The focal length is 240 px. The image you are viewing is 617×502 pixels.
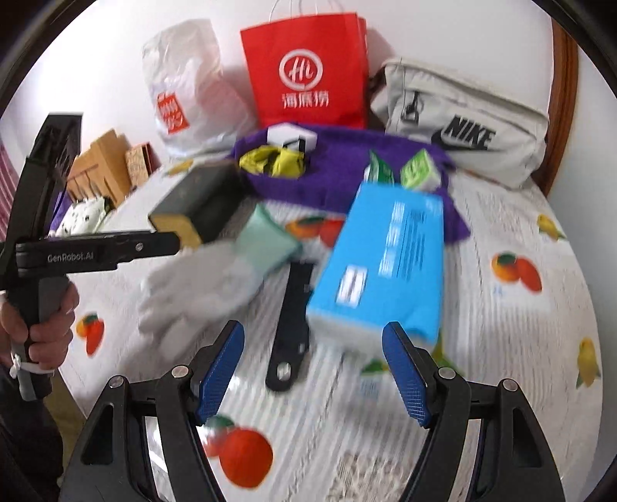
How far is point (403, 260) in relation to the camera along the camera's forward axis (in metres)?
0.160

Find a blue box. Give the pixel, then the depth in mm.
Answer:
(386, 259), 163 mm

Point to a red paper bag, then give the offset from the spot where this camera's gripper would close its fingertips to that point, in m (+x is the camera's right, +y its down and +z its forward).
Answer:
(309, 73), offset (-0.010, -0.388, 0.212)

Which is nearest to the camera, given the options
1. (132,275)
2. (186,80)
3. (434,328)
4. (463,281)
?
(434,328)

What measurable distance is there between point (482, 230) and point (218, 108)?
51.5 centimetres

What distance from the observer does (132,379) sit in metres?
0.166

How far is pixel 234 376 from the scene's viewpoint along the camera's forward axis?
17.2cm

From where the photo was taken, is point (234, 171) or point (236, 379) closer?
point (236, 379)

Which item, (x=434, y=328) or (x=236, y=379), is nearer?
(x=434, y=328)

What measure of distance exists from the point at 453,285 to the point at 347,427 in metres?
0.163

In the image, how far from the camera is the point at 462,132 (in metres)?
0.294

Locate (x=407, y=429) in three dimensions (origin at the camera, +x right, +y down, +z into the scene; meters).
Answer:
(0.068, 0.123, 0.133)

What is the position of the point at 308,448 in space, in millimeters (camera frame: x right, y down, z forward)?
(-4, 133, 133)

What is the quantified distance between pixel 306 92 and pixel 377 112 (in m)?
0.142

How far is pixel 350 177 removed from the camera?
332 mm

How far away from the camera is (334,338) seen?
16.6cm

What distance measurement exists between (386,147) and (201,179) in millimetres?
311

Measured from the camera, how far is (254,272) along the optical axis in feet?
0.777

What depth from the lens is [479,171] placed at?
1.069ft

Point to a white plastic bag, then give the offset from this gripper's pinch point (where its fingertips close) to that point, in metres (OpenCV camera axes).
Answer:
(185,89), offset (-0.251, -0.374, 0.192)

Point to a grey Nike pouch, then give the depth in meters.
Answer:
(463, 120), 0.282 meters
